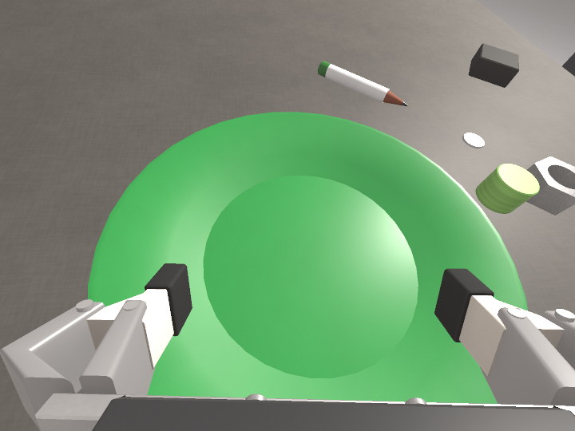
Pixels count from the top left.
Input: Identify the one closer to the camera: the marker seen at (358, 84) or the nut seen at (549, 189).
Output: That's the nut.
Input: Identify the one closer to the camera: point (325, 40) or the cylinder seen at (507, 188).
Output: That's the cylinder seen at (507, 188).
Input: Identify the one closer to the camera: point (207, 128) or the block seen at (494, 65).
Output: That's point (207, 128).
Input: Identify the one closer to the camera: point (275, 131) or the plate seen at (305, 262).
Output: That's the plate seen at (305, 262).
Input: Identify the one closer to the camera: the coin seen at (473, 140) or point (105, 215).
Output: That's point (105, 215).
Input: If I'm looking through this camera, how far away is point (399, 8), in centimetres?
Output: Its depth is about 42.6 centimetres.
